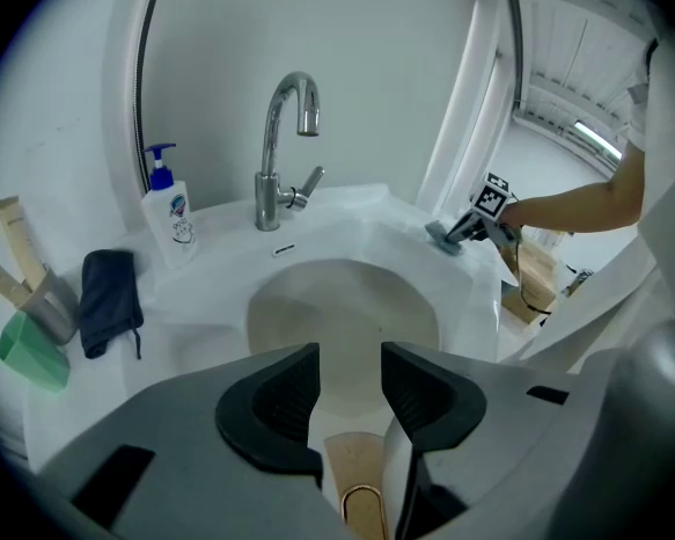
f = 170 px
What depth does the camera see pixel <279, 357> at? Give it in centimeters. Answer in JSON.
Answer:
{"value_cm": 7.7}
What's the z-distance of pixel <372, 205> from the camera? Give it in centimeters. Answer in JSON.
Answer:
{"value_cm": 56.8}
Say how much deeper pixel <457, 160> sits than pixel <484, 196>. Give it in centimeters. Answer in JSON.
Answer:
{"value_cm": 70.0}
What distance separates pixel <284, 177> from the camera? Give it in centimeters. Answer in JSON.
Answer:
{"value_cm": 49.3}
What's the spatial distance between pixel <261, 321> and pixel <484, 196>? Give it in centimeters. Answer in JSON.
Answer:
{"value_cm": 48.1}
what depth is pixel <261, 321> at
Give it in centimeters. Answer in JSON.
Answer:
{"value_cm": 27.3}
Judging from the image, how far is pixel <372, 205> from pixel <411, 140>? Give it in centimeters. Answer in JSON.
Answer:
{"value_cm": 59.5}
